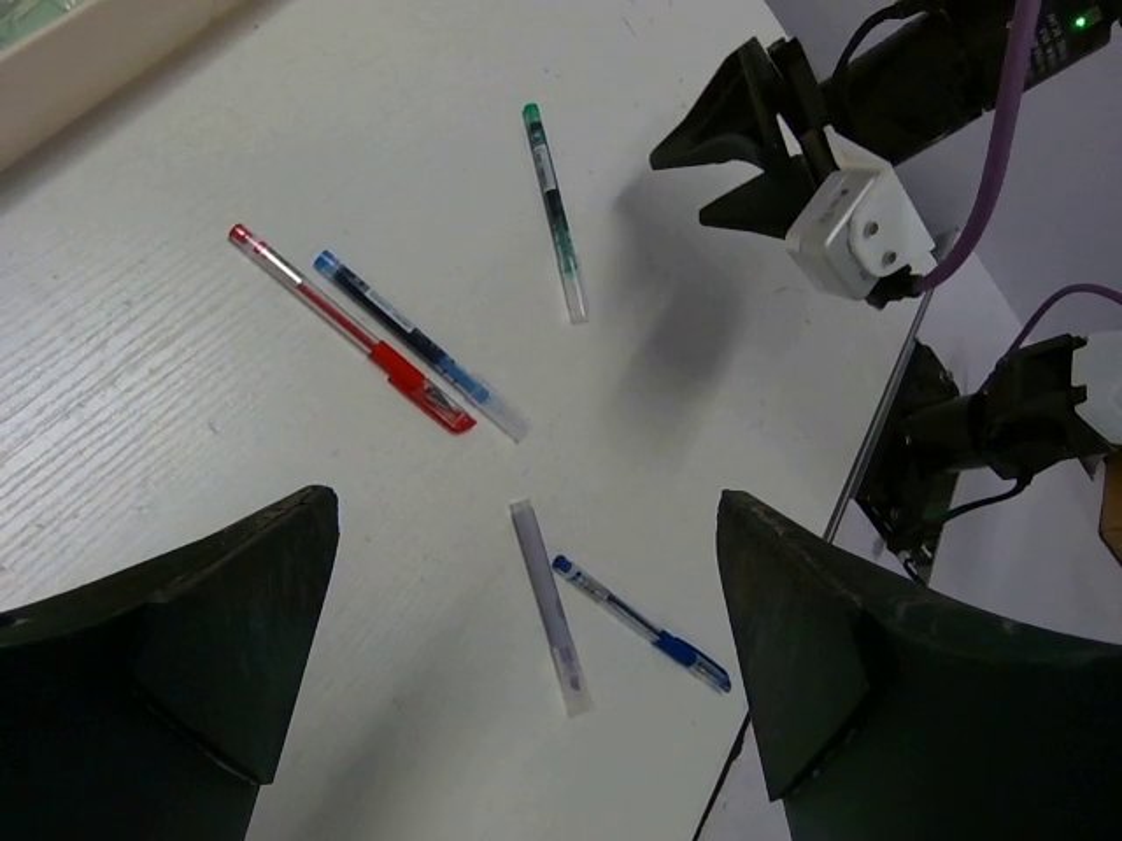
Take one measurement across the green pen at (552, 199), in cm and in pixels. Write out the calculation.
Physical size ≈ 14.4 cm
Endpoints: (530, 103), (581, 323)
Apparent size = √((581 − 530)² + (323 − 103)²) = 226 px
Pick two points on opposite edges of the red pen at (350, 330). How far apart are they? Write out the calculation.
Physical size ≈ 14.8 cm
Endpoints: (233, 227), (465, 430)
Apparent size = √((465 − 233)² + (430 − 227)²) = 308 px
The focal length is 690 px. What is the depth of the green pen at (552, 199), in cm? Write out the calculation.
Distance from the camera = focal length × physical size ÷ apparent size = 690 × 14.4 ÷ 226 = 44.0 cm
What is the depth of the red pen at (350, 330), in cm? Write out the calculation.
Distance from the camera = focal length × physical size ÷ apparent size = 690 × 14.8 ÷ 308 = 33.2 cm
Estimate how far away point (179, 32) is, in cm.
31.3
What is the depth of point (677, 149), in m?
0.395
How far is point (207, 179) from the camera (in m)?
0.321
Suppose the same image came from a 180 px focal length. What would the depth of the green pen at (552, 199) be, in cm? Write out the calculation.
Distance from the camera = focal length × physical size ÷ apparent size = 180 × 14.4 ÷ 226 = 11.5 cm
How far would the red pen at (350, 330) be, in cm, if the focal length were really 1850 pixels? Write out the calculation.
Distance from the camera = focal length × physical size ÷ apparent size = 1850 × 14.8 ÷ 308 = 88.9 cm
